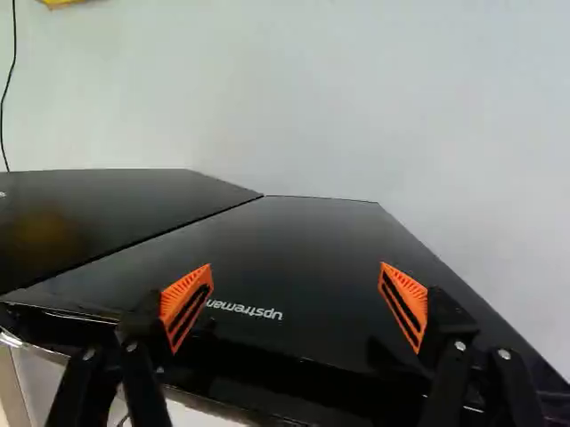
The distance from the camera to point (264, 68) is 32 inches.
The distance from the camera to point (223, 148) is 37 inches.
The distance from the camera to point (61, 153) is 44 inches.
The distance from the camera to point (502, 42) is 26 inches.
The distance from the camera to point (258, 26) is 31 inches.
The distance from the camera to point (69, 373) is 4 inches.
The estimated depth of point (276, 75) from the camera is 32 inches.
